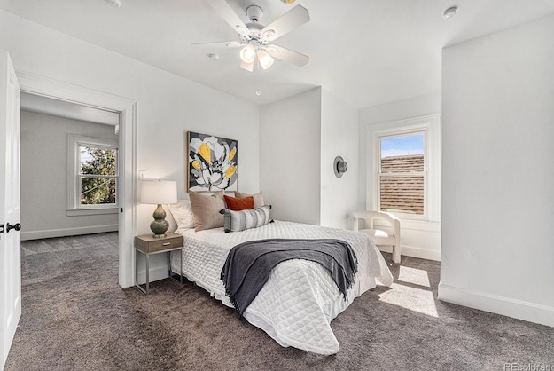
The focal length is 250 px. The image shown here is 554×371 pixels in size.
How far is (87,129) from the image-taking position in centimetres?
574

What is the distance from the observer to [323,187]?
370 centimetres

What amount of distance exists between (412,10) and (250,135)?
9.43 ft

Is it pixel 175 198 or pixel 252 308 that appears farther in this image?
pixel 175 198

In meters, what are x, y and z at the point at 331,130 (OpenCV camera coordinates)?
(0.86, -0.87, 3.93)

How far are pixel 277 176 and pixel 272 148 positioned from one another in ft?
1.64

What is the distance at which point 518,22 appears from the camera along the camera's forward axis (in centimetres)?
220

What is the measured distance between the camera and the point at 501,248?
231 cm

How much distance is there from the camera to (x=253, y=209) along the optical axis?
323 centimetres

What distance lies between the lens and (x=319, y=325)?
1670 mm

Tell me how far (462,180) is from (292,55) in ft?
6.82

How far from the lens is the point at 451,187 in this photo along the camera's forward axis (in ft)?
8.39

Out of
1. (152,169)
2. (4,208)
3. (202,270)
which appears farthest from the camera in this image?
(152,169)

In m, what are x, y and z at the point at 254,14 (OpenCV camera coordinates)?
(-0.18, -1.40, 2.03)

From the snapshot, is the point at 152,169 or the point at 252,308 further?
the point at 152,169

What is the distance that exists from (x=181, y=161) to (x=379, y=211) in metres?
3.43

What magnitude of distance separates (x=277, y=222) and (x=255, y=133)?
1747 millimetres

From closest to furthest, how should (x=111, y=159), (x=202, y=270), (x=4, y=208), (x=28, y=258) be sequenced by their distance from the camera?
(x=4, y=208) → (x=202, y=270) → (x=28, y=258) → (x=111, y=159)

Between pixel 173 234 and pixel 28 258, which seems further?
pixel 28 258

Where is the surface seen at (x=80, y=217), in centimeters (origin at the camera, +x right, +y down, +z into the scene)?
(-453, 72, 571)

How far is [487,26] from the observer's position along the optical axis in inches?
88.9

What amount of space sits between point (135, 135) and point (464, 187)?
363 centimetres

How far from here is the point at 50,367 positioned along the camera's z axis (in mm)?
1611
